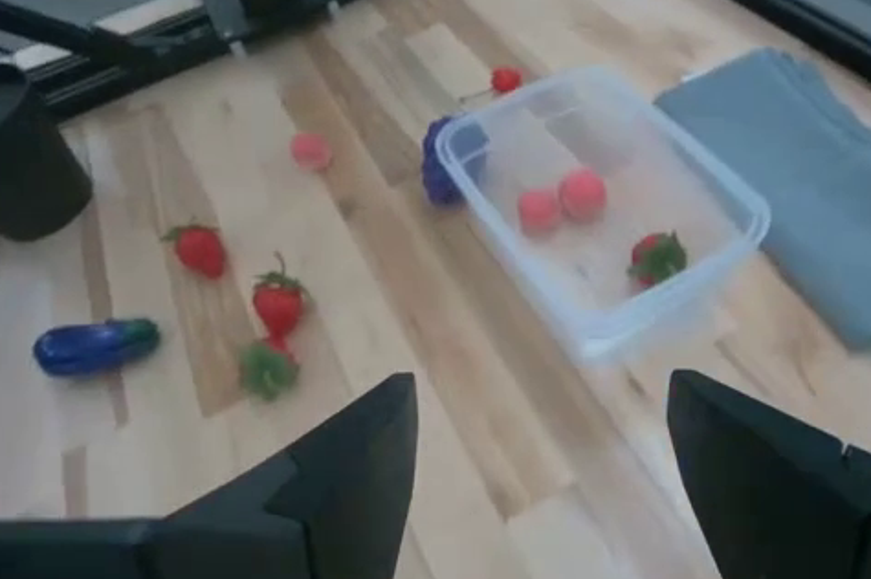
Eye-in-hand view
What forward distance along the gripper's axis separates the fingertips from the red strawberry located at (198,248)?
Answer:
Approx. 30.8 cm
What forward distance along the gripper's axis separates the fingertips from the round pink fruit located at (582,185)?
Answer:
Approx. 30.5 cm
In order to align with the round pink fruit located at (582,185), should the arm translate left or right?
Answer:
Right
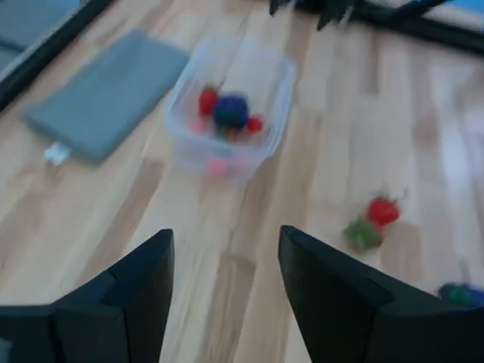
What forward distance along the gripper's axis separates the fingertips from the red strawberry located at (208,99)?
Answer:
Approx. 34.7 cm
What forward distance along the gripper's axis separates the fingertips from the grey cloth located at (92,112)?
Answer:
Approx. 32.2 cm
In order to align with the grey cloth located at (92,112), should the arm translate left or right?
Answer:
Left
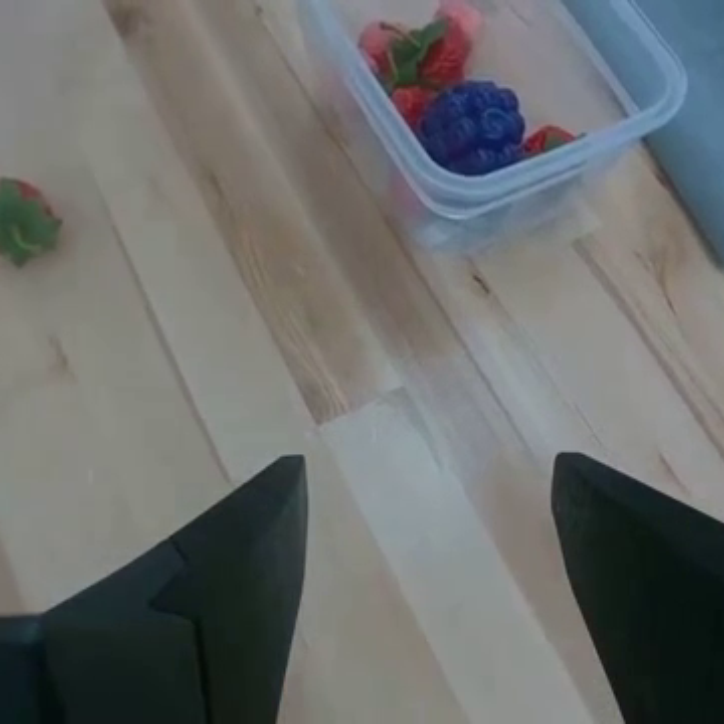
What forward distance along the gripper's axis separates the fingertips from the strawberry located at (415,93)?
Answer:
Approx. 24.7 cm
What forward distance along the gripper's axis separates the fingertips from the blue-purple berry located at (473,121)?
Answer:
Approx. 21.7 cm
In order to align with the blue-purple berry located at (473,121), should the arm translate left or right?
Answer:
Right
